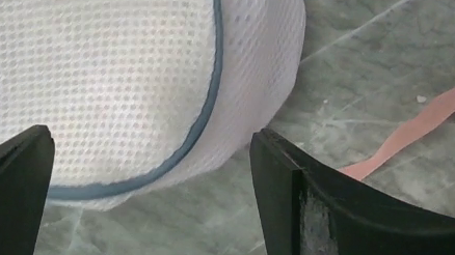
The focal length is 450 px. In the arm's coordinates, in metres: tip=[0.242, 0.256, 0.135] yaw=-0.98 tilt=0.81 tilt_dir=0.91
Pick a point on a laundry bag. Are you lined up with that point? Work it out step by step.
Laundry bag: pixel (97, 19)
Where the gripper would land if it went straight down: (177, 121)
Gap right in the picture ≈ -0.030 m
Gap up in the picture ≈ 0.041 m
Picture right, in the arm's axes = (cos(yaw), sin(yaw)) = (cos(-0.98), sin(-0.98)) = (0.557, -0.830)
Picture up, in the arm's axes = (-sin(yaw), cos(yaw)) = (0.830, 0.557)
Move = gap right × picture right + gap up × picture up = -0.030 × (0.557, -0.830) + 0.041 × (0.830, 0.557) = (0.017, 0.048) m
Target = tip + move = (0.242, 0.256) + (0.017, 0.048) = (0.259, 0.304) m
Distance to move = √(0.017² + 0.048²) = 0.051 m
Lined up (within 0.02 m)? 0.051 ≥ 0.02, so no
